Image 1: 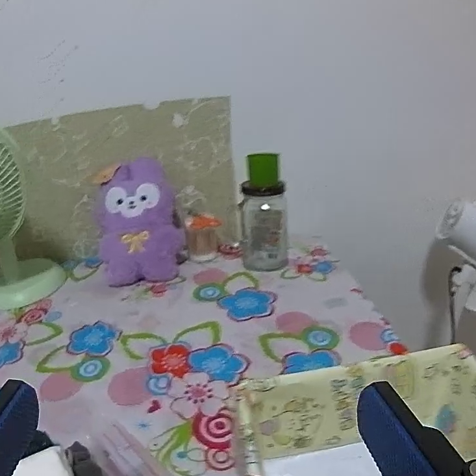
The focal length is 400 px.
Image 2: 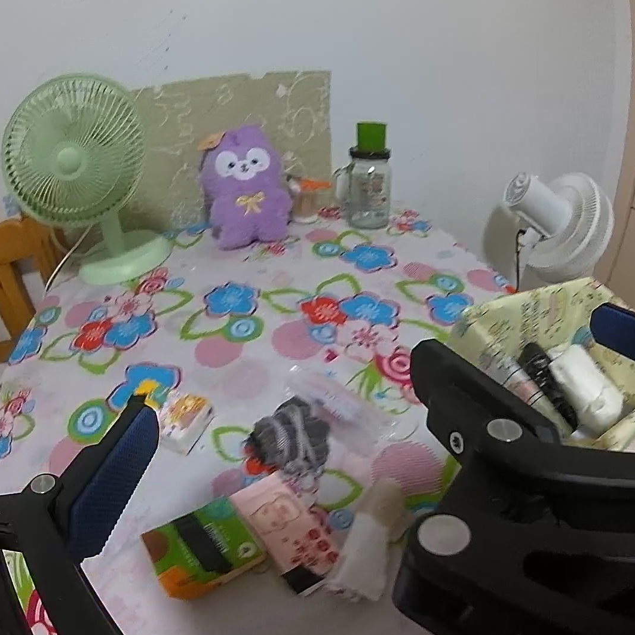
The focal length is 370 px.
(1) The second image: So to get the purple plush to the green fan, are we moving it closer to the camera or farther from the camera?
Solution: closer
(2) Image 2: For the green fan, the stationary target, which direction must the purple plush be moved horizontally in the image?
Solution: left
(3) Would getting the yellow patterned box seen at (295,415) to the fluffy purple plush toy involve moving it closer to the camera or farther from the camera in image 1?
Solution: farther
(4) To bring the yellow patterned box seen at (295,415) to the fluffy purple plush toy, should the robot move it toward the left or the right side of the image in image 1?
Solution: left
